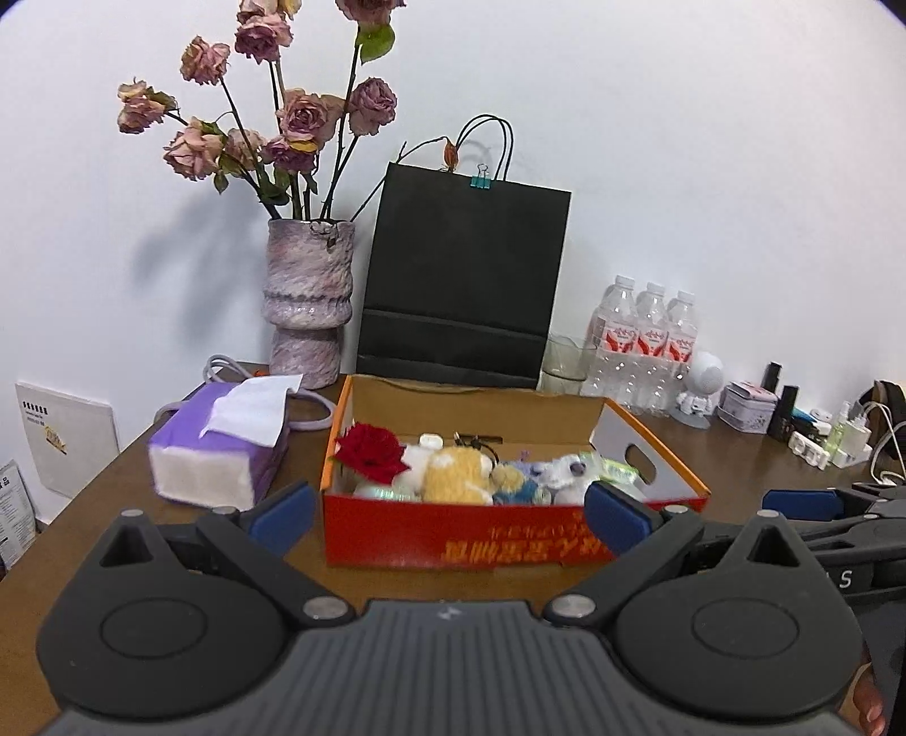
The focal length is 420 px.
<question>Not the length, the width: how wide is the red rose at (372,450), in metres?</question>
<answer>0.056 m</answer>
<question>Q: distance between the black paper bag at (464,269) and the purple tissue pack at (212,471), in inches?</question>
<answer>15.5 in</answer>
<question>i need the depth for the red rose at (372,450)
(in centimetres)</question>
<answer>31.4 cm</answer>
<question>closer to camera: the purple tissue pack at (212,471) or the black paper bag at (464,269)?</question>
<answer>The purple tissue pack</answer>
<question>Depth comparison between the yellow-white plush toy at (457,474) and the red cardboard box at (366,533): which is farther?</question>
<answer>The yellow-white plush toy</answer>
